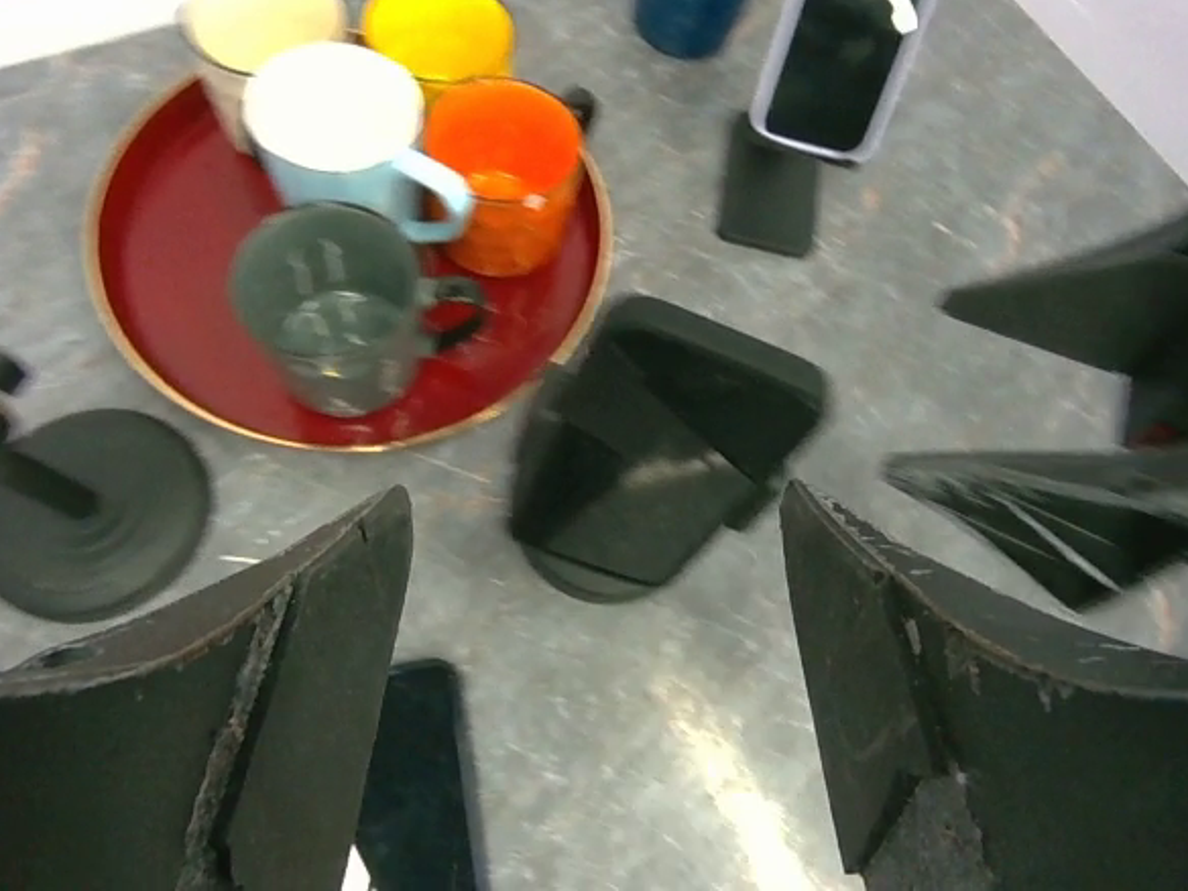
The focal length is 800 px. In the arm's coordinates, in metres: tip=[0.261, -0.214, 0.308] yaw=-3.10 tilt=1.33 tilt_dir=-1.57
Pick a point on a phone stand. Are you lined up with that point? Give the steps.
Phone stand: pixel (90, 519)
Spot straight below the gripper: (518, 683)
Offset right in the picture ≈ -0.219 m
Offset up in the picture ≈ 0.071 m
Picture right, in the arm's axes = (cos(yaw), sin(yaw)) = (cos(-3.10), sin(-3.10)) = (-0.999, -0.042)
Picture up, in the arm's axes = (-sin(yaw), cos(yaw)) = (0.042, -0.999)
Move = offset right × picture right + offset up × picture up = -0.219 × (-0.999, -0.042) + 0.071 × (0.042, -0.999) = (0.222, -0.062) m
Goal = tip + move = (0.261, -0.214) + (0.222, -0.062) = (0.483, -0.276) m
Length of the move = √(0.222² + (-0.062)²) = 0.230 m
Lined up (within 0.02 m)? 0.230 ≥ 0.02, so no
